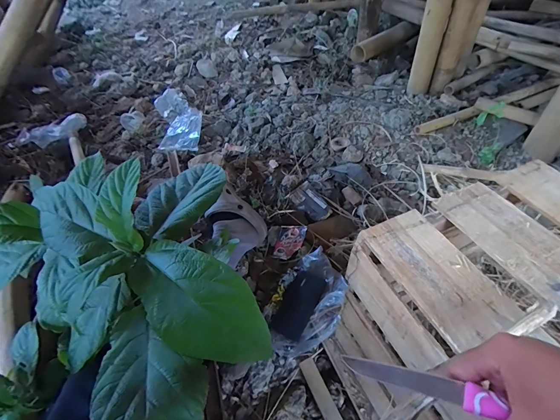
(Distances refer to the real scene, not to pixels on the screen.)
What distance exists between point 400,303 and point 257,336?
0.624 ft

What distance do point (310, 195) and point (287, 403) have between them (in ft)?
1.838

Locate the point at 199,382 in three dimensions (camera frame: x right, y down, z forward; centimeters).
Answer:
(-10.2, 21.9, 38.4)

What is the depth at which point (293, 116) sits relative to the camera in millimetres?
1188

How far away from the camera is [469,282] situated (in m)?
0.350

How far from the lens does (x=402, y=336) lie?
0.379 m

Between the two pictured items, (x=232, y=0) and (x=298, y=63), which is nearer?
(x=298, y=63)

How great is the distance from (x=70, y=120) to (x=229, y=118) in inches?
22.72

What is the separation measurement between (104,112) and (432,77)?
1376 mm

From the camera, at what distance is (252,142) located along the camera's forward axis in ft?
3.710

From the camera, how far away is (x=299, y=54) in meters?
1.477

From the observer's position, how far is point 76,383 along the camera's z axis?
16.94 inches

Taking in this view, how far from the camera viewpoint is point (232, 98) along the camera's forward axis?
1.308m

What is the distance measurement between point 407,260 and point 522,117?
1023mm

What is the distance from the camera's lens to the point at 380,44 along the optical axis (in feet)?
4.718

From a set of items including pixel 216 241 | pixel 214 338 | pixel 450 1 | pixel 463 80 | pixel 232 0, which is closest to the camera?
pixel 214 338

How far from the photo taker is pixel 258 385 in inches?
24.87

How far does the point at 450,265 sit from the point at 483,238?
0.068 meters

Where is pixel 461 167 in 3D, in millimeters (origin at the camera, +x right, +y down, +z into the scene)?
(600, -140, 1001)

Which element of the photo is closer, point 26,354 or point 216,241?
point 26,354

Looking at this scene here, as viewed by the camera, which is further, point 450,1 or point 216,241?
point 450,1

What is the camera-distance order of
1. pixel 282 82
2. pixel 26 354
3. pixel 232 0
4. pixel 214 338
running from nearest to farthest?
pixel 214 338
pixel 26 354
pixel 282 82
pixel 232 0

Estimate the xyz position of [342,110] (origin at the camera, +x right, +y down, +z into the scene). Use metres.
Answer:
(0.252, -0.397, 1.217)
